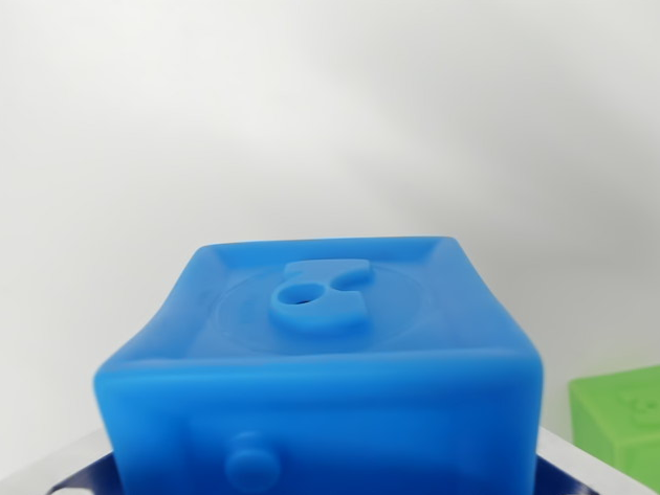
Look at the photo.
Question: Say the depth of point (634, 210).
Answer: 25.7 cm

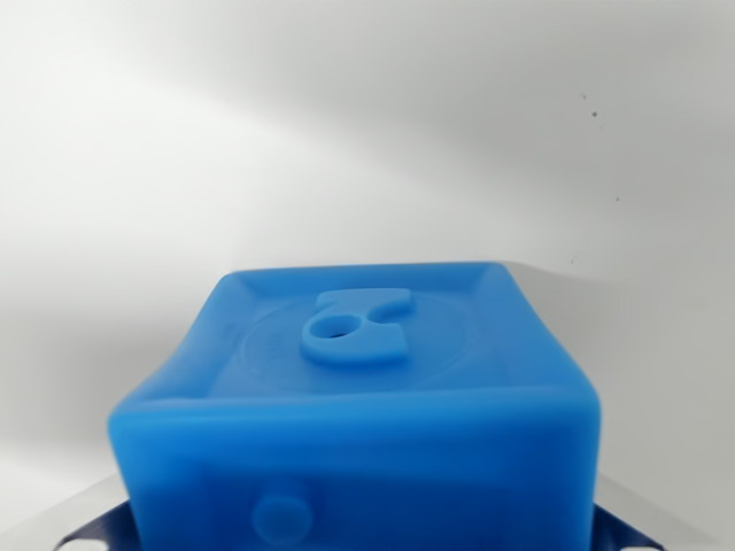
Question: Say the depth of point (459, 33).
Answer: 9.7 cm

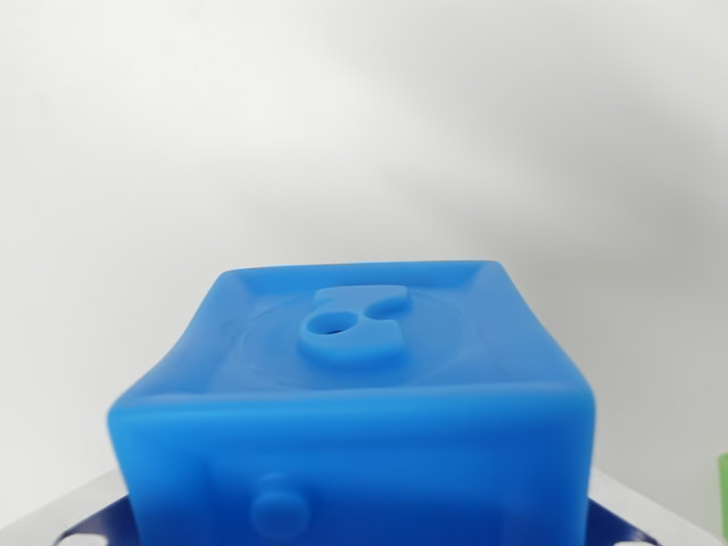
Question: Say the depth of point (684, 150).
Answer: 24.8 cm

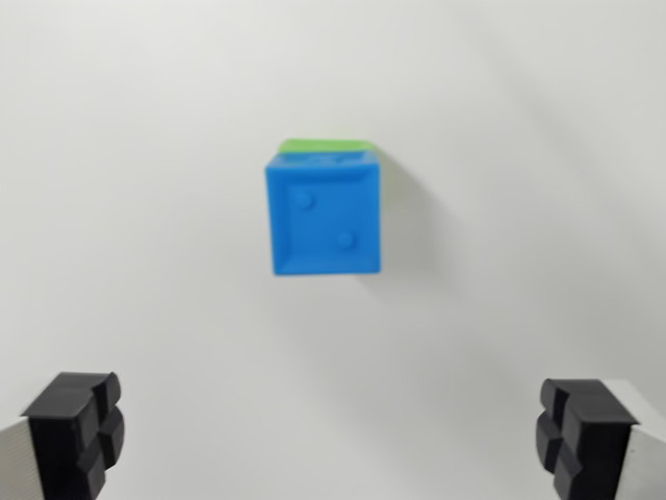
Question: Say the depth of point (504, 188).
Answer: 34.7 cm

